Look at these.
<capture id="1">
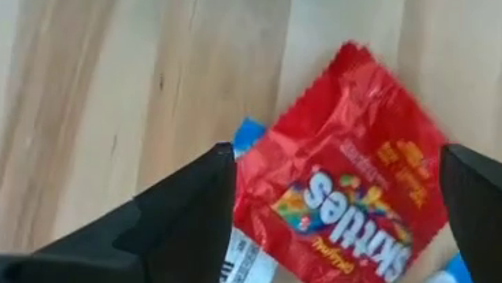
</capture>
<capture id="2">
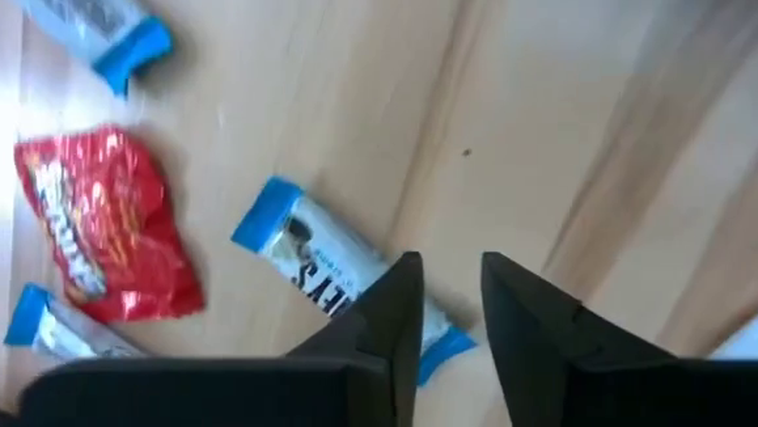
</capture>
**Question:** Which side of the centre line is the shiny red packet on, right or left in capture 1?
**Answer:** right

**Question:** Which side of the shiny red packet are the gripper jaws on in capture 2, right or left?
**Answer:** right

